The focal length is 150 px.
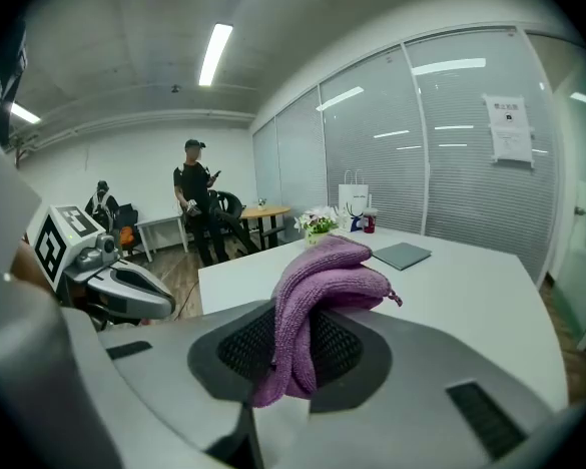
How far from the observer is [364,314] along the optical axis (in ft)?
0.25

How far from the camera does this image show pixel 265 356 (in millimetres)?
89

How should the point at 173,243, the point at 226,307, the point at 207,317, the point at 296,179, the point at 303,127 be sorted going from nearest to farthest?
1. the point at 207,317
2. the point at 226,307
3. the point at 303,127
4. the point at 296,179
5. the point at 173,243

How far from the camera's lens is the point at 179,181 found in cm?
160.8

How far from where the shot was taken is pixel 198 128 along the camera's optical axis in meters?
2.71

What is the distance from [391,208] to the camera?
1280 mm

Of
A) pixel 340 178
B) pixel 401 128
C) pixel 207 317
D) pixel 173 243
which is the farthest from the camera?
pixel 173 243

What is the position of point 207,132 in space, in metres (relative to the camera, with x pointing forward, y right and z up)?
(2.852, -2.016, 2.379)

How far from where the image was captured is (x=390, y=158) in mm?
1155

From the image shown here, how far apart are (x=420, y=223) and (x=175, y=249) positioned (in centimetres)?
424.9

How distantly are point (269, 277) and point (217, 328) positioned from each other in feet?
1.43

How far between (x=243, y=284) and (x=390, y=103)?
5.836 ft

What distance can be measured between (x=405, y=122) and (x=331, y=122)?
896 millimetres

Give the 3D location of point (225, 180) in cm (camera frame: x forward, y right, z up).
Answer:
(329.6, -160.2, 126.8)

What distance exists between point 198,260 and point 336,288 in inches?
114.69

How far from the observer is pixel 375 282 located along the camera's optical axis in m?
0.10

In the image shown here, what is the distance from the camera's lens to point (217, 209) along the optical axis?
33.47 inches

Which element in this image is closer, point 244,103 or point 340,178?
point 340,178

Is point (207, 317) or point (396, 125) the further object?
point (396, 125)

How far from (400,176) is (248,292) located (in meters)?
1.46

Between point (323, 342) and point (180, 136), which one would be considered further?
point (180, 136)

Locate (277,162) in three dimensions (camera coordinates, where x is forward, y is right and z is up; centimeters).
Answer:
(270.3, -28.8, 137.0)

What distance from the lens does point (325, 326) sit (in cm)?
8.3
